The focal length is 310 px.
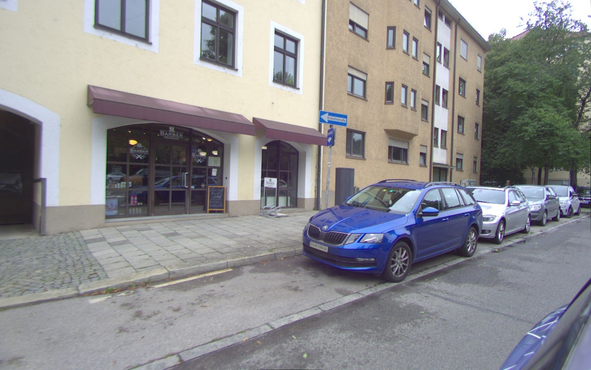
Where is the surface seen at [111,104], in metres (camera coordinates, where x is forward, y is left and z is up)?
(6.81, 4.01, 1.64)

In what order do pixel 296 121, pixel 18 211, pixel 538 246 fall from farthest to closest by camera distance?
pixel 296 121
pixel 18 211
pixel 538 246

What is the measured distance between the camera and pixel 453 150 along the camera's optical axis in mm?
22130

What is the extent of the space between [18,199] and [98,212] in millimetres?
3366

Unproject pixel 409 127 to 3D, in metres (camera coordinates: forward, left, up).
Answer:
(16.63, -6.43, 2.80)

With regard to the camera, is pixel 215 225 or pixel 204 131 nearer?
pixel 215 225

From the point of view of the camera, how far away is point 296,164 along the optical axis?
12.5 m

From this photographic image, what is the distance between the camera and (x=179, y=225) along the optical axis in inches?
307

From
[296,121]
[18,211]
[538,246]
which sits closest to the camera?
[538,246]

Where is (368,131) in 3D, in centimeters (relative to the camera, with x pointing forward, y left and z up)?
(1488, -375, 234)

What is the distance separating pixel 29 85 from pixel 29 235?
3091mm

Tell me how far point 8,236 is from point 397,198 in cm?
830

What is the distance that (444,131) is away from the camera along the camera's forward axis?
22.1m

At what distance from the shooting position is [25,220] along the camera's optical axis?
8774mm

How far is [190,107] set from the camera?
27.8ft

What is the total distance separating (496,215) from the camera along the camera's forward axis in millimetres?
7572

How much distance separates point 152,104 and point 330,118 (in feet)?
14.3

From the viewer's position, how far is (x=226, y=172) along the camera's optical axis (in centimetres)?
998

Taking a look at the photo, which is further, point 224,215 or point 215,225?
point 224,215

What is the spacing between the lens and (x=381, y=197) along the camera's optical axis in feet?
22.1

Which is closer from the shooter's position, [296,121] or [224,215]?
[224,215]

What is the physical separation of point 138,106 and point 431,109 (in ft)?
58.5

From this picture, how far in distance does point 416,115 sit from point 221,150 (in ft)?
38.8
